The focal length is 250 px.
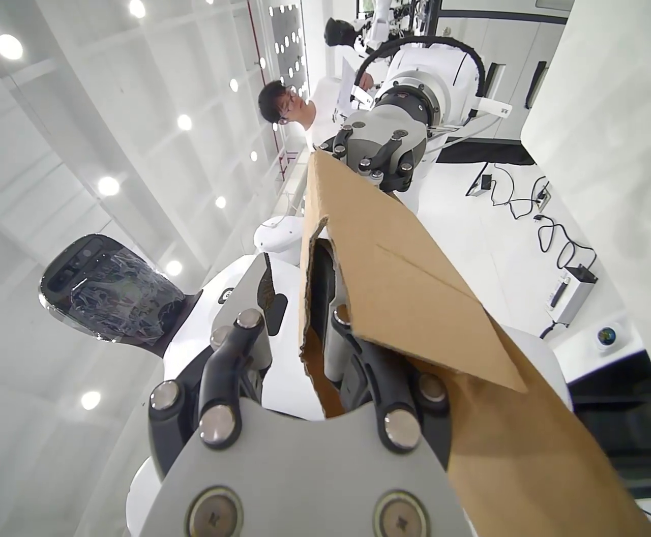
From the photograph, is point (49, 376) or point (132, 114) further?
point (132, 114)

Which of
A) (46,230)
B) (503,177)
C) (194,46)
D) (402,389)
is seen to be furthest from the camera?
(194,46)

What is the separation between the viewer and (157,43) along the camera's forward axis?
3387 millimetres

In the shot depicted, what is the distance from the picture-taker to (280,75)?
5.663 metres

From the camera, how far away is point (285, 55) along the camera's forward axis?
550.2cm

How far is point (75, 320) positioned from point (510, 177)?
2412 mm

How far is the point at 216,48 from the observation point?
428.9 centimetres

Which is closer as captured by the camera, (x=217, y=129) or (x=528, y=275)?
(x=528, y=275)

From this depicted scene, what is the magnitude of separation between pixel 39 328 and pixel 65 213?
4.272 feet

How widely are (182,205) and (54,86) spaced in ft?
6.743

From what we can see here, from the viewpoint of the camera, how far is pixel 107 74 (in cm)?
292.0

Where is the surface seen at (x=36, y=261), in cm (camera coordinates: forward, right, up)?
(248.8, -295.5, 2.9)

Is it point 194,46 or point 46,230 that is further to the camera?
point 194,46

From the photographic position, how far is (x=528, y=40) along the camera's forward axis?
541mm

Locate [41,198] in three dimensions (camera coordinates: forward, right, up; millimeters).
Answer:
(2501, -2932, 718)

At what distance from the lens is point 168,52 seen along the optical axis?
3543mm

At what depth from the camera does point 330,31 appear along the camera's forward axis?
5.390ft

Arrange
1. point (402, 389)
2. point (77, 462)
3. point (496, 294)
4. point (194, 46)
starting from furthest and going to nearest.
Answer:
point (194, 46) > point (77, 462) > point (496, 294) > point (402, 389)

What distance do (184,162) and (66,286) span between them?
4465 mm

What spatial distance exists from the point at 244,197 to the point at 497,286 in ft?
16.355

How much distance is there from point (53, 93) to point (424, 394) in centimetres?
429.5

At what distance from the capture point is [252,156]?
5.461 metres

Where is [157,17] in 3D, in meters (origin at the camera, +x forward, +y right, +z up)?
(3.306, -2.278, 3.674)
